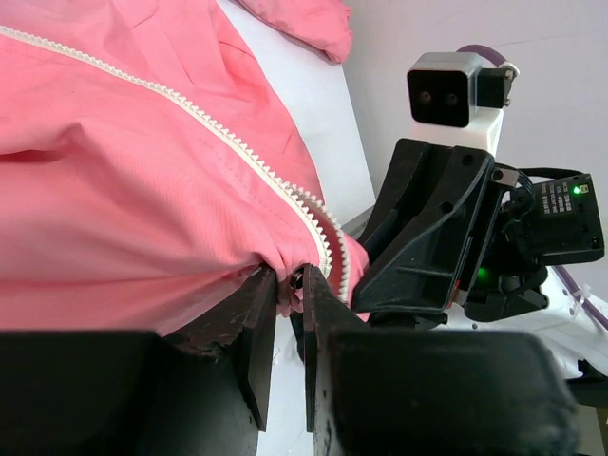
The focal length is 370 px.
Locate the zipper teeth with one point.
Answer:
(237, 142)

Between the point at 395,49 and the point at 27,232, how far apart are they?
667 millimetres

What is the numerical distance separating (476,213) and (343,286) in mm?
104

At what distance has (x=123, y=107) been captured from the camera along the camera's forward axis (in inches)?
5.44

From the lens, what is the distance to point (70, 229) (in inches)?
4.97

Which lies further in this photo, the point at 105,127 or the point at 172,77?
the point at 172,77

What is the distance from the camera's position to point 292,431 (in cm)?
42.4

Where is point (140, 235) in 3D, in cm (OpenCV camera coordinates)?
(-5.7, 0.1, 12.9)

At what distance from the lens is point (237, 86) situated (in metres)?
0.367

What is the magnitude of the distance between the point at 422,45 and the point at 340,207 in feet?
1.026

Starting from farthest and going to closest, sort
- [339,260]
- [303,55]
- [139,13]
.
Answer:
1. [303,55]
2. [139,13]
3. [339,260]

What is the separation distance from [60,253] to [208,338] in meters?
0.087

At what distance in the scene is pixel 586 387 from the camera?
0.434 meters

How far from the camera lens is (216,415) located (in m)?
0.060

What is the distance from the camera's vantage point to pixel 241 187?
141 millimetres

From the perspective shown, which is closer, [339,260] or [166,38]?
[339,260]

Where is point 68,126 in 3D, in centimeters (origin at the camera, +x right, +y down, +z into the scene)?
(-7.9, -3.5, 12.4)

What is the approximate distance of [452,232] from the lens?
22.1 cm
